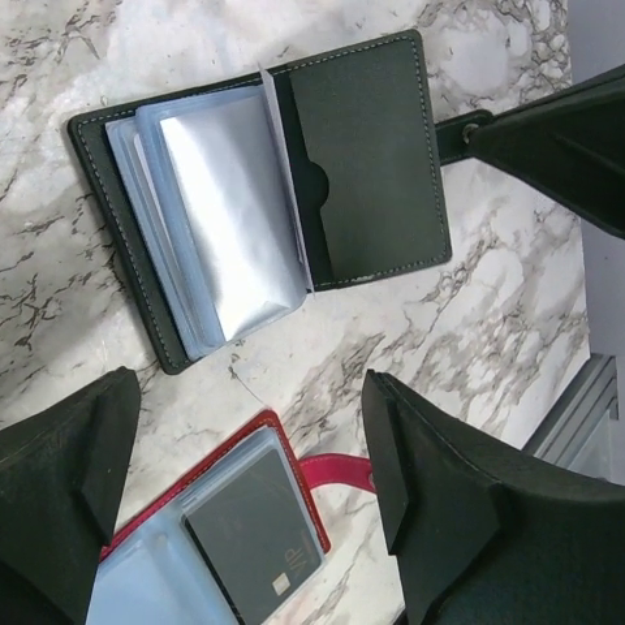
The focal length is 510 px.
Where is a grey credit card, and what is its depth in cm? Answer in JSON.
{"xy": [249, 530], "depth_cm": 24.2}
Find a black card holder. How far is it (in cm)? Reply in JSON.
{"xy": [356, 113], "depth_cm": 21.8}
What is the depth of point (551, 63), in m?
0.399
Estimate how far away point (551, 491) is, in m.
0.063
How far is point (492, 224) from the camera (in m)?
0.374
